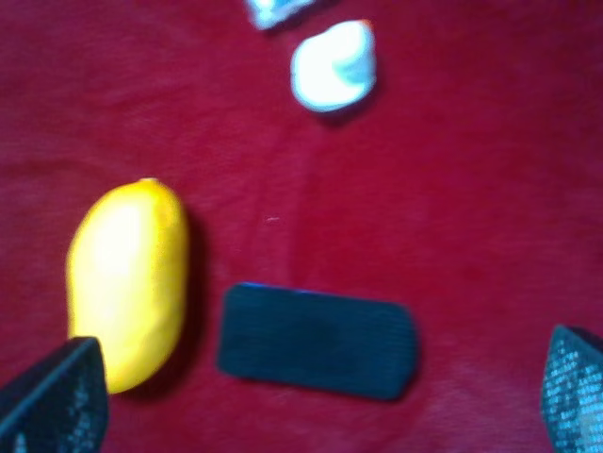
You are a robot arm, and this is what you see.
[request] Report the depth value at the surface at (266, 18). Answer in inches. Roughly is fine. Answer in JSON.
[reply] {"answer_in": 14}
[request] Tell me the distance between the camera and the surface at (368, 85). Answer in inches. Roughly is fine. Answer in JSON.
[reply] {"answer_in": 14}
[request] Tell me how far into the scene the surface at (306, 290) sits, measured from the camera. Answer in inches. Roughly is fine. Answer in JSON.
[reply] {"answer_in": 14}
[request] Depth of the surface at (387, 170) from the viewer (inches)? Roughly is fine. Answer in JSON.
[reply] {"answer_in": 14}
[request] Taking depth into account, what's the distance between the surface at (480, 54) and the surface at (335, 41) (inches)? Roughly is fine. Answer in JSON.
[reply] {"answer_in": 4}
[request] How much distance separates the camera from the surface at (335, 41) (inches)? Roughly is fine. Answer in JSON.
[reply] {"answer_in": 13}
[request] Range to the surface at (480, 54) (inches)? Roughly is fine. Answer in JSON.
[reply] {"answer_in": 14}
